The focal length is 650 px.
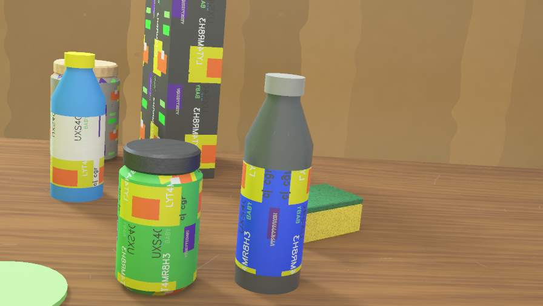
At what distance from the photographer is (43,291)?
467 millimetres

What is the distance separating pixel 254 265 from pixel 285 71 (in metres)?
0.81

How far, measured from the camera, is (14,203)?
0.66 metres

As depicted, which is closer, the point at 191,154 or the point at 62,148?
the point at 191,154

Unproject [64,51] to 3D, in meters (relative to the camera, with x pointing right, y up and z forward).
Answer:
(-0.384, 0.188, 1.214)

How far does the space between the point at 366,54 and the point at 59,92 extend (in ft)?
2.48

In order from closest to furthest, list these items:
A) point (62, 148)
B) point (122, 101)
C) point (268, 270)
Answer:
point (268, 270) < point (62, 148) < point (122, 101)

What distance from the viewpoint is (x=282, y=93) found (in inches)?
18.90

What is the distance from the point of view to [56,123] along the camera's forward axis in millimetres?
662

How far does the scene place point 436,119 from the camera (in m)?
1.33

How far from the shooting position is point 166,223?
1.534 ft

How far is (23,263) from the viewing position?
510 millimetres

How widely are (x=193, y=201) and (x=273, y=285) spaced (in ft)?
0.30

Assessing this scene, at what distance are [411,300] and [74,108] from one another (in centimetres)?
37.3

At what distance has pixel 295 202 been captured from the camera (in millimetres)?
492

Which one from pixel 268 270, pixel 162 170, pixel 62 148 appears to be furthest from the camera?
pixel 62 148

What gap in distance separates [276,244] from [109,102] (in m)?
0.40

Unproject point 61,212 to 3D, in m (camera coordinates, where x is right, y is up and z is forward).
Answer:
(-0.206, -0.059, 0.641)

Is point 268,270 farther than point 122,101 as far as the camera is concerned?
No

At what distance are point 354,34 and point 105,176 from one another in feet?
2.17

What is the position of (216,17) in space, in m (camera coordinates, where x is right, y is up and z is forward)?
(-0.065, 0.157, 0.761)

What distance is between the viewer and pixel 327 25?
49.64 inches

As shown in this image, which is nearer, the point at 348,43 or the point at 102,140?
the point at 102,140
